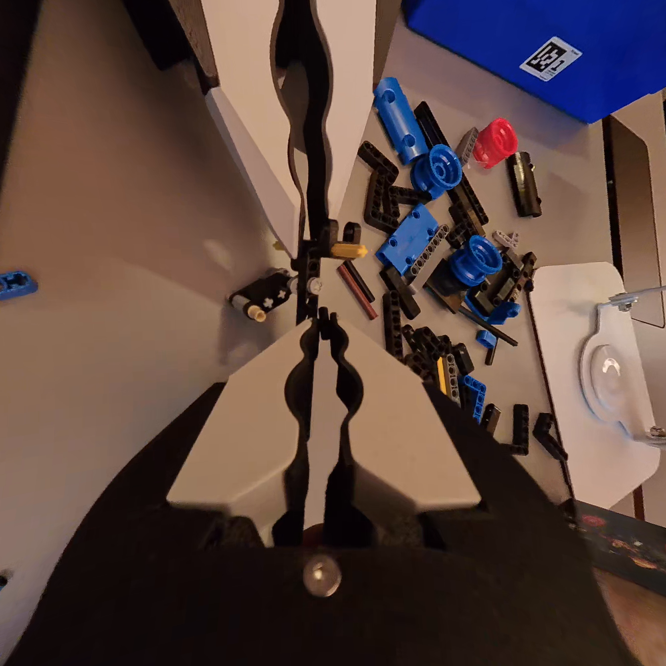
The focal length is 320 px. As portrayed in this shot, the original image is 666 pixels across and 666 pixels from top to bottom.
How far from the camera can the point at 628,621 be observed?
17.5 centimetres

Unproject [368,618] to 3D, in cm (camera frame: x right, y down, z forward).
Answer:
(0.5, 4.0, 4.3)

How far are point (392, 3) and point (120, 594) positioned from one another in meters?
0.19

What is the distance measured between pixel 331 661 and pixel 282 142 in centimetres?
13.9

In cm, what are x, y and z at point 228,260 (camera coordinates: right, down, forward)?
(-5.7, -3.8, 17.5)

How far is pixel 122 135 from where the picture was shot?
0.16m

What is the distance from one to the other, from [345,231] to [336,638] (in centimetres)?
13.2

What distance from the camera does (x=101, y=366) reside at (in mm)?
141

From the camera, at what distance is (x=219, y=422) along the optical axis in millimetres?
79

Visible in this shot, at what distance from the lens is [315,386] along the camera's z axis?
0.19 metres

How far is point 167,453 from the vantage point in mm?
70

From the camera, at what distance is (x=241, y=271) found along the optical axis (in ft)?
0.58

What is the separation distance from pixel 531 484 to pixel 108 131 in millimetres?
217

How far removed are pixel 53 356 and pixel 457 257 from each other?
0.24 meters

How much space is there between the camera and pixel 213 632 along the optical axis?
41mm

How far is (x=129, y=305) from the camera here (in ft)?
0.49

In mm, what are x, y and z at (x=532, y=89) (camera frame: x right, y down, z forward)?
(193, -235, 334)

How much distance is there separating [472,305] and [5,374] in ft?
0.90

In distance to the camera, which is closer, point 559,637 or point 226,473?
point 559,637
